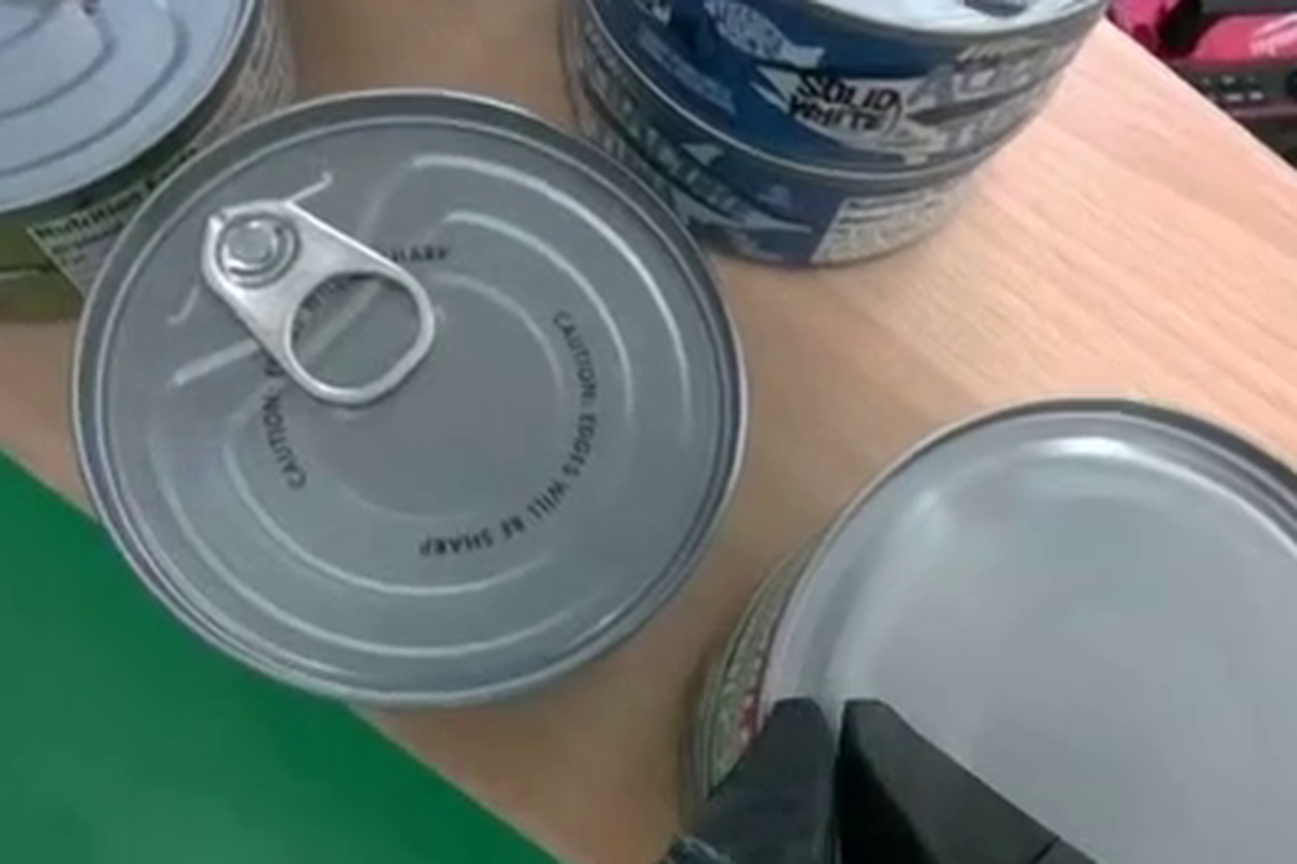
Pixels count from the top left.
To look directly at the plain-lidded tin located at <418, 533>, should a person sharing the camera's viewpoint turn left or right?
left
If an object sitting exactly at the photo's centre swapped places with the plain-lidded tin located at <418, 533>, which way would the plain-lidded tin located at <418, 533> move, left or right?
right
